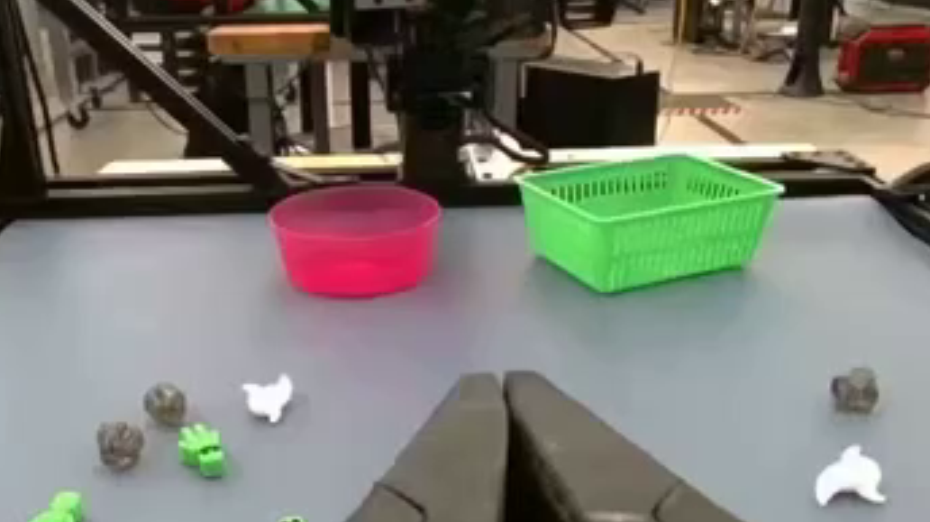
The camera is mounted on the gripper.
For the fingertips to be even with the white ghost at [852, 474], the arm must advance 219 mm.
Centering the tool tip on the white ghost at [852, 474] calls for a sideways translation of 176 mm to the right.
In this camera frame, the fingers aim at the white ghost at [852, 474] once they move down.
